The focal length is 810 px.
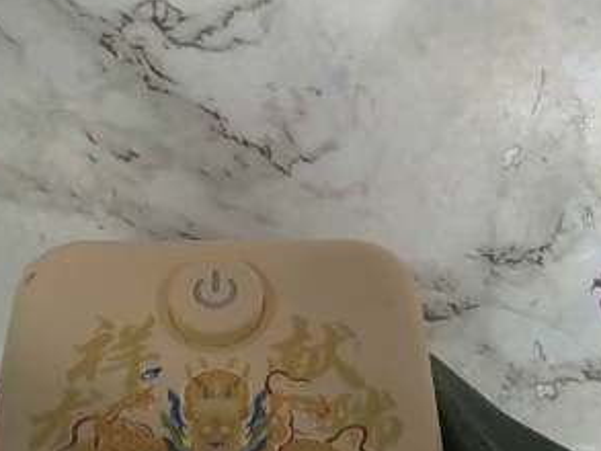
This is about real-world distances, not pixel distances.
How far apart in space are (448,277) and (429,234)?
0.42 inches

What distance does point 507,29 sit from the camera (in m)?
0.165

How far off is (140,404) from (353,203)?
8.7cm

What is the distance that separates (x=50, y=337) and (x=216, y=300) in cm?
2.2

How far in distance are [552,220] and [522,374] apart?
3.6 centimetres

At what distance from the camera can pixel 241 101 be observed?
167mm

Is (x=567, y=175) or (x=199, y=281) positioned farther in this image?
(x=567, y=175)

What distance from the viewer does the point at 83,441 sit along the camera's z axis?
9.1 centimetres

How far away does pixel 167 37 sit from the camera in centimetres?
16.4

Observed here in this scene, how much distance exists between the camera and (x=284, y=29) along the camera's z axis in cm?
16.4

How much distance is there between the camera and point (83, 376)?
97 millimetres

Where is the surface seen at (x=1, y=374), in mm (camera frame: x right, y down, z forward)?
(-37, 19, 98)

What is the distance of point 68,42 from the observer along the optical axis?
0.163 metres

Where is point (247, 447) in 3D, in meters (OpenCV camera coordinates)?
(-0.006, 0.026, 0.093)

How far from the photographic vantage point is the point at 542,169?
0.564ft

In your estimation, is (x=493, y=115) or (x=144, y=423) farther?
(x=493, y=115)

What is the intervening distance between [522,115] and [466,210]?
22mm

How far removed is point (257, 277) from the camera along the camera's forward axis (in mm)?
108

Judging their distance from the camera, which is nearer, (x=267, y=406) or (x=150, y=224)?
(x=267, y=406)

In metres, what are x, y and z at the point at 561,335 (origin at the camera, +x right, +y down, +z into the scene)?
(0.058, 0.025, 0.181)

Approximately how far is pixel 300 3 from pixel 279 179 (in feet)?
0.117
